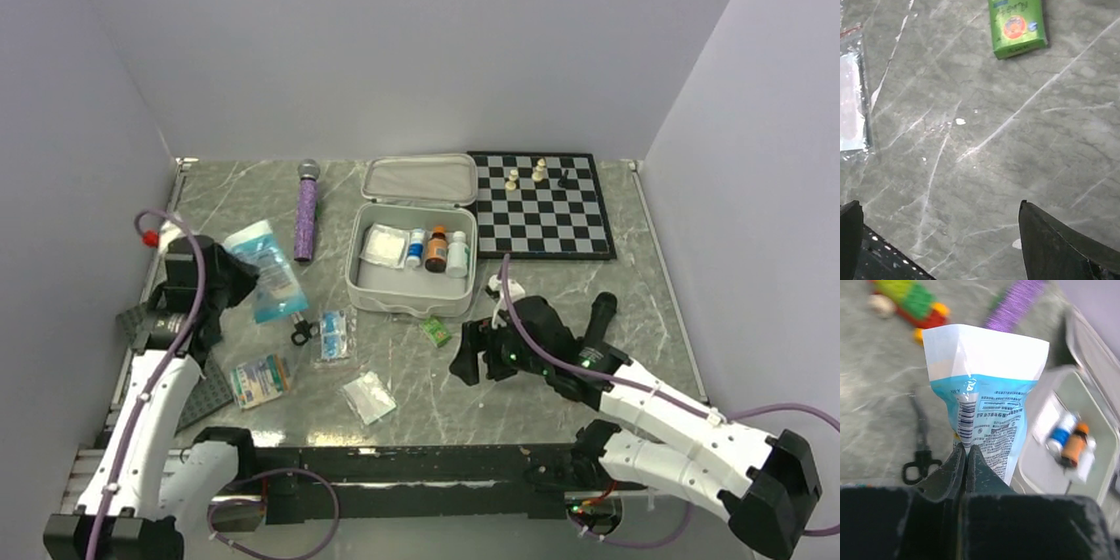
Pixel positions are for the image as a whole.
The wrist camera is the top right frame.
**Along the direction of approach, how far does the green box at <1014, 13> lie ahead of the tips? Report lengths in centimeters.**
Close to 13 cm.

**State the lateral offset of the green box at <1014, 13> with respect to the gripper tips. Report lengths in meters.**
It's 0.05 m to the right.

